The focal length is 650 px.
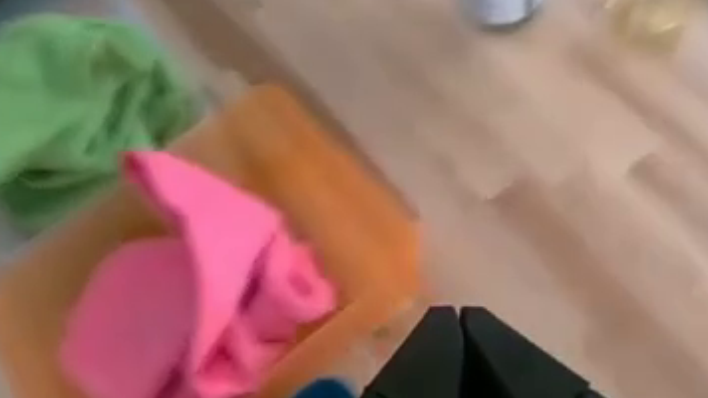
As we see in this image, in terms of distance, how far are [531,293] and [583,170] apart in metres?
0.10

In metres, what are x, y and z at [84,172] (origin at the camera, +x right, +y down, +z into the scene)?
(-0.195, -0.019, 0.484)

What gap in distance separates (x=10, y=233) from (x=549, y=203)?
44.1cm

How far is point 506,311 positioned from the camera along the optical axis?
1.398 ft

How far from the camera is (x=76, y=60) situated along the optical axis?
479mm

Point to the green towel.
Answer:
(36, 112)

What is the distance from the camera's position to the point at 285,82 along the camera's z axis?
57.1 cm

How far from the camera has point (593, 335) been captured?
0.41 meters

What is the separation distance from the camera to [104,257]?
1.552 feet

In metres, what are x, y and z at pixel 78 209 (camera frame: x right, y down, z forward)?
(-0.205, 0.009, 0.498)

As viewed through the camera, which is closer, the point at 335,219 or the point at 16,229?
the point at 335,219

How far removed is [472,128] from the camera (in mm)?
503

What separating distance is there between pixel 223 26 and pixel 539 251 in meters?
0.37

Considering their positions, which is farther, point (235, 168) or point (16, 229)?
point (16, 229)

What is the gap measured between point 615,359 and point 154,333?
296 millimetres

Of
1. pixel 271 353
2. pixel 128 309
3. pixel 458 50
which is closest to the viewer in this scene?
pixel 271 353

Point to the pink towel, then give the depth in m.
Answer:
[195,303], 0.401 m

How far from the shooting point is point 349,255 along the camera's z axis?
0.47m

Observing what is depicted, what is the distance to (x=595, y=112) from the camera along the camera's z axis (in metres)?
0.48
